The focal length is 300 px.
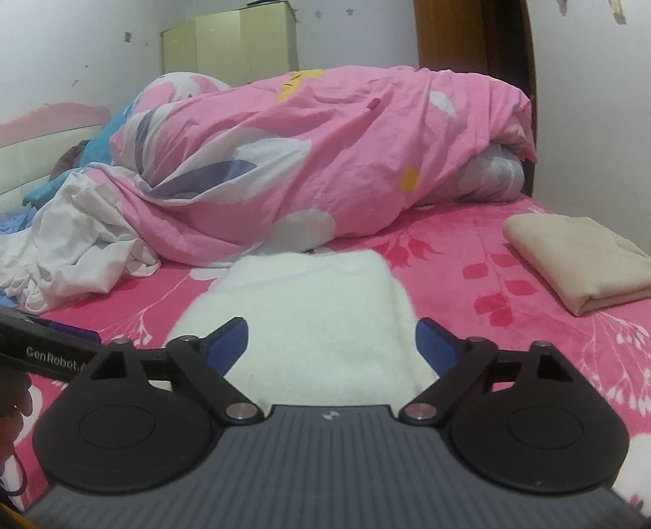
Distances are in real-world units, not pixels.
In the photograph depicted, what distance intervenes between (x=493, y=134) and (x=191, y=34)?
7.654 ft

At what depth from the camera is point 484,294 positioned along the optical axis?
14.40 inches

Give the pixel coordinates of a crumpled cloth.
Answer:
(77,248)

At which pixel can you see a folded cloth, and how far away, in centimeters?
(577,261), 32.1 centimeters

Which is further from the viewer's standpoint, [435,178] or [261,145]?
[435,178]

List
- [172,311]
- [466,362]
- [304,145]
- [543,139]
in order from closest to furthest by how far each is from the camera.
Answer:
[466,362] < [172,311] < [304,145] < [543,139]

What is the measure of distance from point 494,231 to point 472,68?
7.466 feet

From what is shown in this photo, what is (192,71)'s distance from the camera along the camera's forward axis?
6.138ft

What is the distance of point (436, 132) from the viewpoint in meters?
0.590

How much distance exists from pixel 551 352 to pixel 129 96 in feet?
7.756

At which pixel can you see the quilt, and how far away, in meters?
[305, 163], 0.475 meters

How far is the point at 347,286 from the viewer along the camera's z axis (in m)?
0.292

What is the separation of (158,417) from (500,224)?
67.3 cm

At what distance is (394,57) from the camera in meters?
2.115

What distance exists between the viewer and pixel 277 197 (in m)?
0.466

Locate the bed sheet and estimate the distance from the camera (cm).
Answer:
[467, 261], 45.6 cm

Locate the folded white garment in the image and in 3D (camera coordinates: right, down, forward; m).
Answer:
(309, 309), at (-0.018, 0.050, 0.263)

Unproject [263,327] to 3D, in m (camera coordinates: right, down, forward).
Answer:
(-0.057, 0.063, 0.248)

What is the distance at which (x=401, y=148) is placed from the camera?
21.53 inches

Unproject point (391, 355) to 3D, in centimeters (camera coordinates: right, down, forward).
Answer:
(4.3, 7.3, 20.3)

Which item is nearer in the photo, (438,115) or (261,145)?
(261,145)

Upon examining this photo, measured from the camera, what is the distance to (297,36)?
212.4 centimetres
